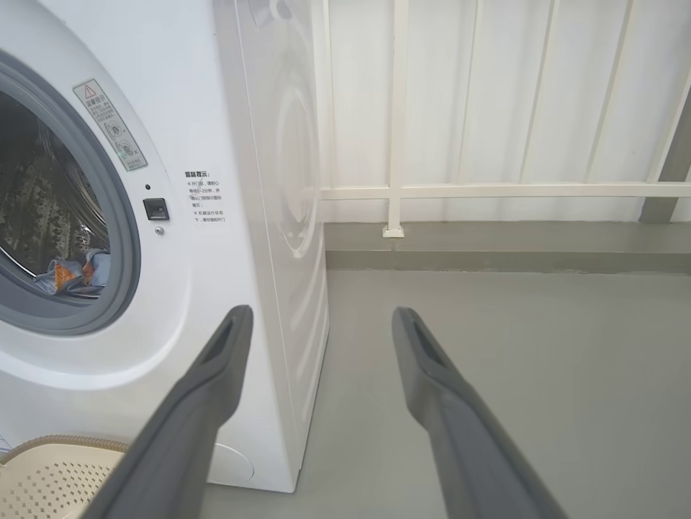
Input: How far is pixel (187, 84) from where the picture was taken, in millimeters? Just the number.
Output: 253
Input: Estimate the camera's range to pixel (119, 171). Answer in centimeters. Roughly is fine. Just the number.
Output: 31
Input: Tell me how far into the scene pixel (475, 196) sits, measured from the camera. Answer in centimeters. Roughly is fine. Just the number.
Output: 110
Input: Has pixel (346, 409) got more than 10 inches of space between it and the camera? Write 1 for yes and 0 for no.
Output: 1
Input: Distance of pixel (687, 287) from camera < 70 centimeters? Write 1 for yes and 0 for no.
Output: 0
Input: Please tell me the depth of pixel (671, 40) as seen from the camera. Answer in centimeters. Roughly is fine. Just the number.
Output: 93
